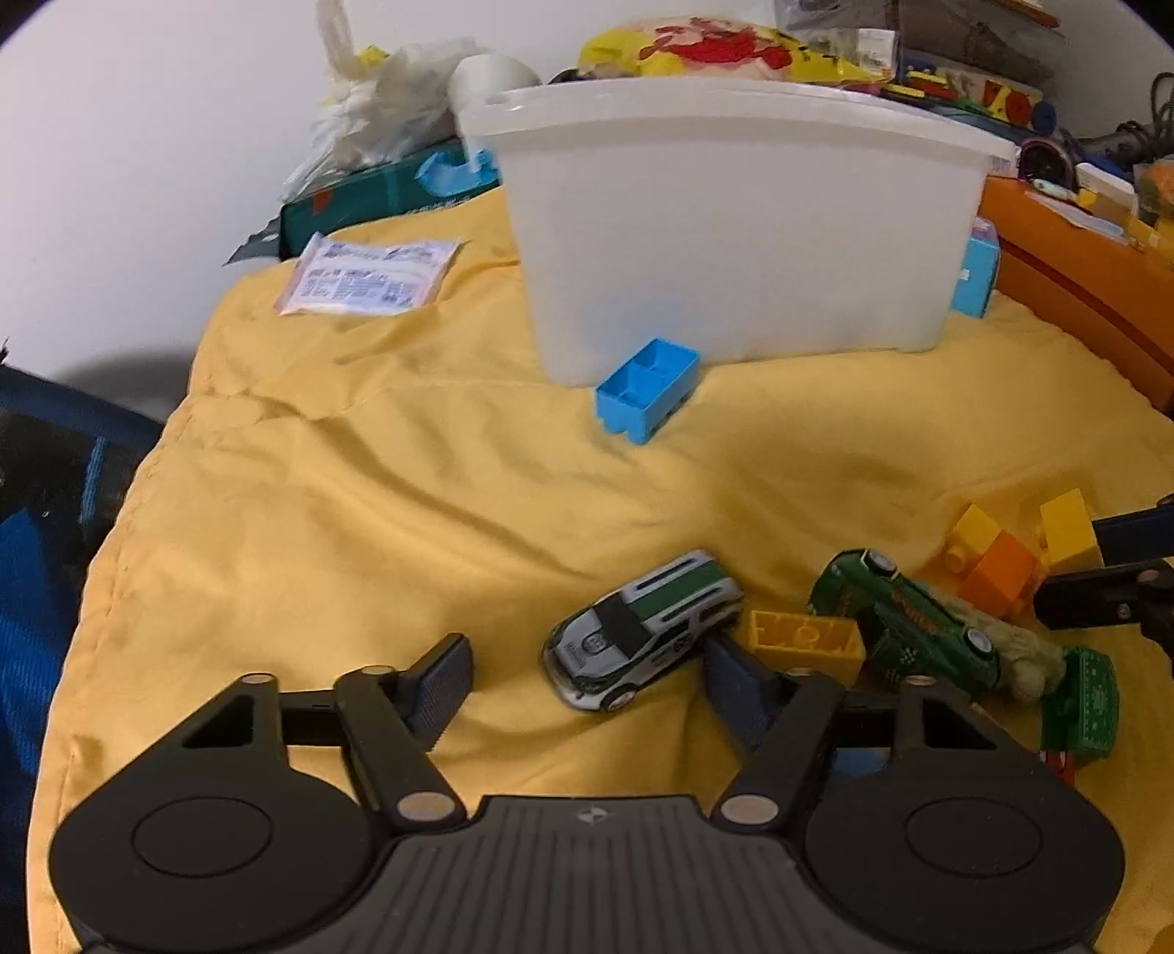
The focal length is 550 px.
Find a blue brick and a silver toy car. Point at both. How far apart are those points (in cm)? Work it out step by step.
Blue brick: pixel (646, 390), depth ≈ 22.4 cm
Silver toy car: pixel (640, 643), depth ≈ 14.0 cm
Gap in the image plane ≈ 8.7 cm
Depth gap = 22.4 - 14.0 = 8.4 cm
Total distance = √(gap in the image plane² + depth gap²) = √(8.7² + 8.4²) = 12.1 cm
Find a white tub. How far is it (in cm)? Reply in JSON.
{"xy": [734, 235], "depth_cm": 20.4}
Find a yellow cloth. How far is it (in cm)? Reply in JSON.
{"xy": [367, 514], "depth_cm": 19.6}
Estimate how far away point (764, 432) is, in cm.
21.8
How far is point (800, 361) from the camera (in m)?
0.254
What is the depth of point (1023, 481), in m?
0.182
